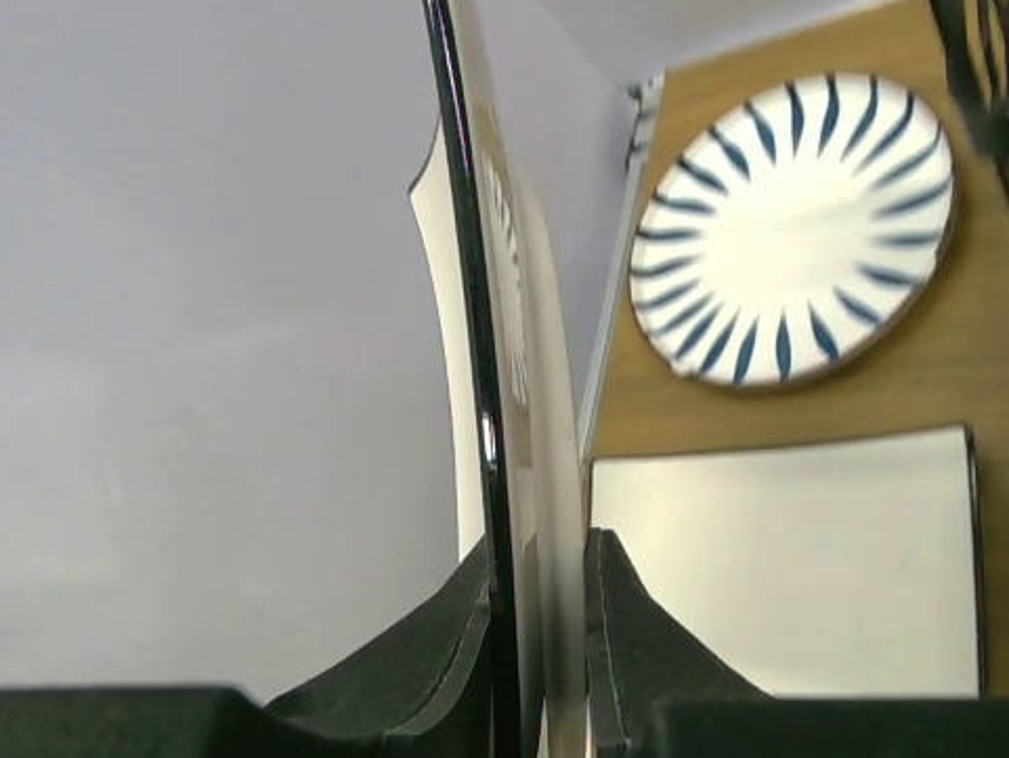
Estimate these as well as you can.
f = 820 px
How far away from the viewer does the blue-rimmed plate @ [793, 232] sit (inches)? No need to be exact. 19 in
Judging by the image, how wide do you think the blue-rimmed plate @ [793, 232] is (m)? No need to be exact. 0.20 m
